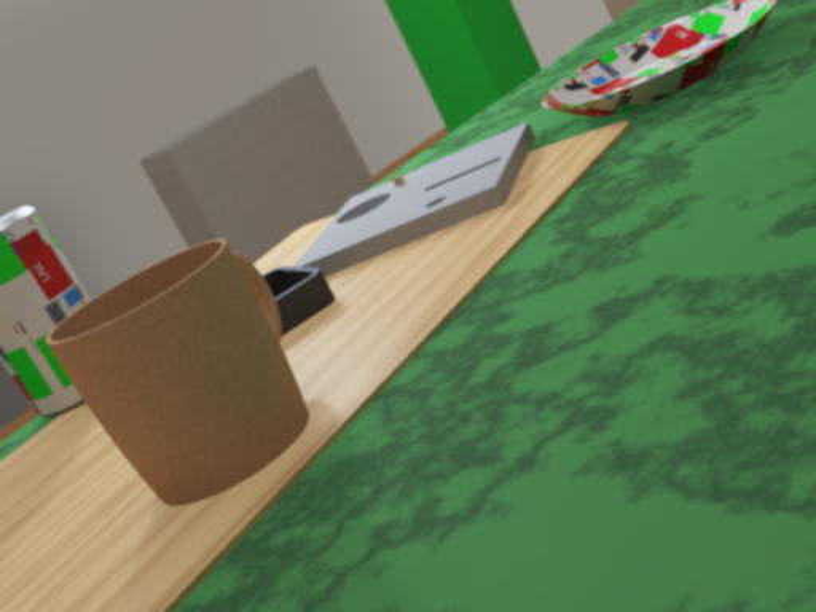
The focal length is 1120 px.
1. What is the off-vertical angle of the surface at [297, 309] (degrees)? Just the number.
0
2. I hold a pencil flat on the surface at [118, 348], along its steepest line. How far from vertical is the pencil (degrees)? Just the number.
0
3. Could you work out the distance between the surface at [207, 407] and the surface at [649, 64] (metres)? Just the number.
0.50
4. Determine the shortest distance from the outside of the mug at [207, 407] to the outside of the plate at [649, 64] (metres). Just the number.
0.27
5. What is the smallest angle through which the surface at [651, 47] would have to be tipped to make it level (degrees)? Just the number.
38
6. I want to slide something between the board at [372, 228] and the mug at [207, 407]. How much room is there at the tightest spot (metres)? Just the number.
0.15
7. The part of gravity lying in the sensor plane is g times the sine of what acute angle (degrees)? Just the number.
74
